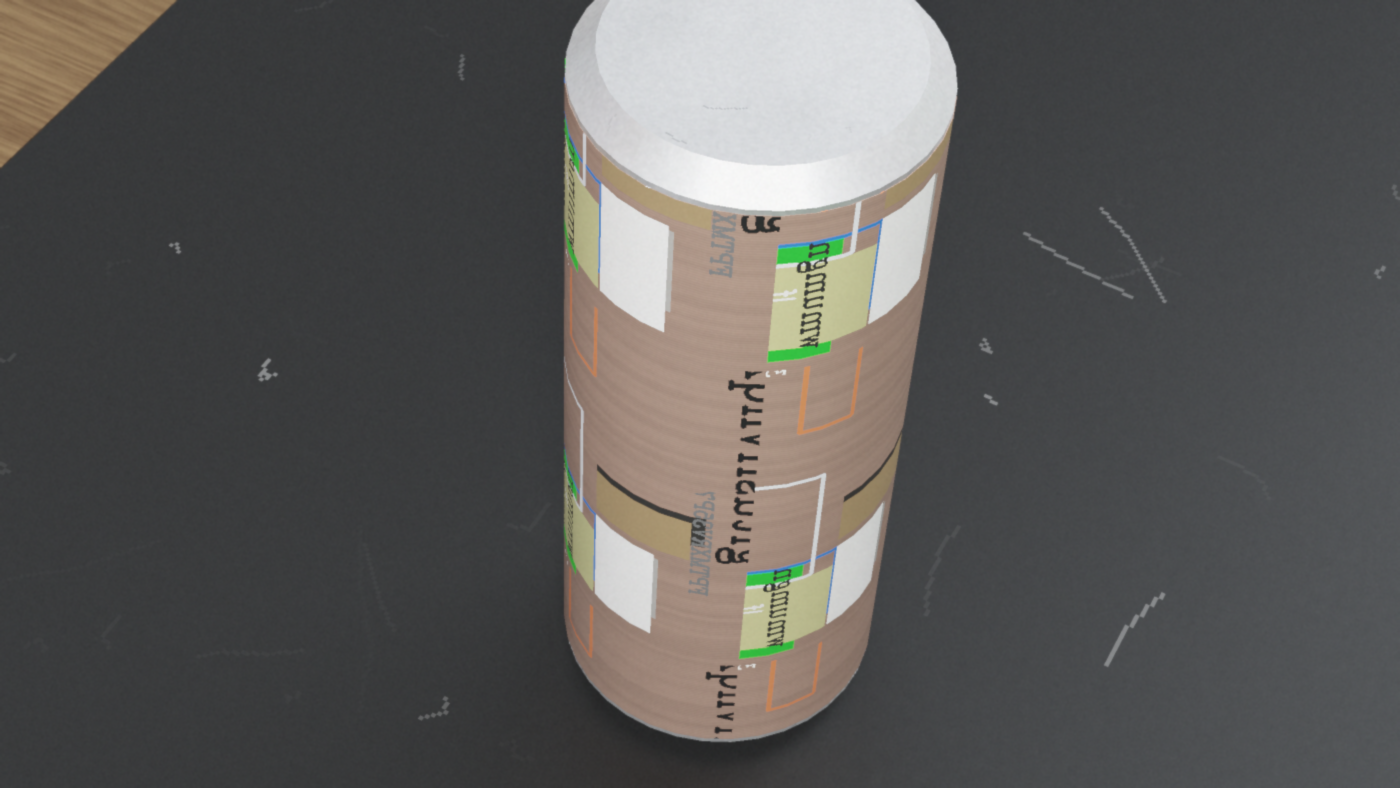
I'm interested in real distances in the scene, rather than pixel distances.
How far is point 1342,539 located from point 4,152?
138.8cm

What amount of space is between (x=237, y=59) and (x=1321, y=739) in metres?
0.260

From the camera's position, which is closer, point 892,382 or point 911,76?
point 911,76

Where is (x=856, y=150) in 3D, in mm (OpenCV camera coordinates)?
(20, -31, 322)

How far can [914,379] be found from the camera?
1.556 feet

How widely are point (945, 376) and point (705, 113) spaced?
0.161 metres

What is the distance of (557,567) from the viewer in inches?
17.41

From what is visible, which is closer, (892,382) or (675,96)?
(675,96)

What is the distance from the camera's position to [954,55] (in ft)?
1.753

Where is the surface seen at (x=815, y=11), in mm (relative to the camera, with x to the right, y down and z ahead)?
(16, -52, 339)

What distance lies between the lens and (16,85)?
68.45 inches

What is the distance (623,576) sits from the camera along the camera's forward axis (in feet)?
1.279

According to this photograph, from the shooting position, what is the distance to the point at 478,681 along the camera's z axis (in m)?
0.426

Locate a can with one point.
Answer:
(740, 342)

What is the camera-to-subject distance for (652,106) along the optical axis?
0.325 meters

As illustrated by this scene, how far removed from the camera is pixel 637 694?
1.350ft

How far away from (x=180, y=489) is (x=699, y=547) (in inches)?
4.73

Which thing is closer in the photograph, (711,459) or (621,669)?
(711,459)
